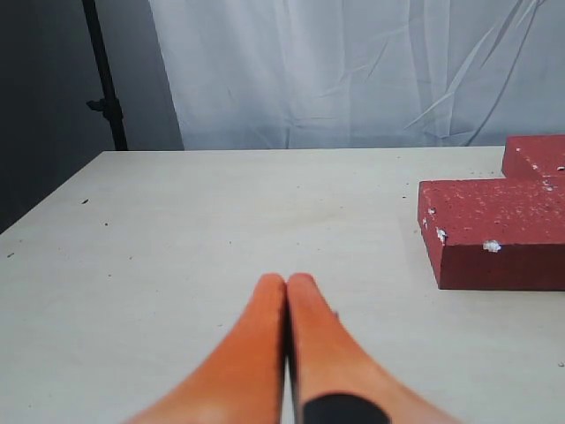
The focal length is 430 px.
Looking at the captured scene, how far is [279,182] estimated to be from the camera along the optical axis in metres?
0.608

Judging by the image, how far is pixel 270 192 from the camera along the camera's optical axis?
58.6 centimetres

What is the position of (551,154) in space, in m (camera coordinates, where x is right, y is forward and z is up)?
(0.317, 0.515, 0.045)

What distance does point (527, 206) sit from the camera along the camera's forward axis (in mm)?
421

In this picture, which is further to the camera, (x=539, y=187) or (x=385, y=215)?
(x=385, y=215)

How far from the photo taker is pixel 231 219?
530 millimetres

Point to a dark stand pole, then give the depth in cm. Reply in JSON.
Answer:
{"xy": [104, 74], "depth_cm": 73.0}

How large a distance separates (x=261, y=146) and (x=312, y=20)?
22.1 cm

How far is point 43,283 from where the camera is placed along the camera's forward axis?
448mm

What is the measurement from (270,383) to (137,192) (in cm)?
58.1

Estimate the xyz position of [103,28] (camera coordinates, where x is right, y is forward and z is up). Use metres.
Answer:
(-0.290, 0.715, 0.266)

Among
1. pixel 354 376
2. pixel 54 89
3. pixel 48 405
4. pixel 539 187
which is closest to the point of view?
pixel 354 376

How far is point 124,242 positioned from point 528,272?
41.4 centimetres

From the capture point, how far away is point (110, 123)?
2.549ft

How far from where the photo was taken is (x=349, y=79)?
0.671 meters

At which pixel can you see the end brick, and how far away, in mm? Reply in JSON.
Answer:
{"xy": [494, 228], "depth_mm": 393}

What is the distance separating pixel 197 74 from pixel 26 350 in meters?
0.481

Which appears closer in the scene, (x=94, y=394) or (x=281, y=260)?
(x=94, y=394)

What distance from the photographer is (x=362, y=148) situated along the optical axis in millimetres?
694
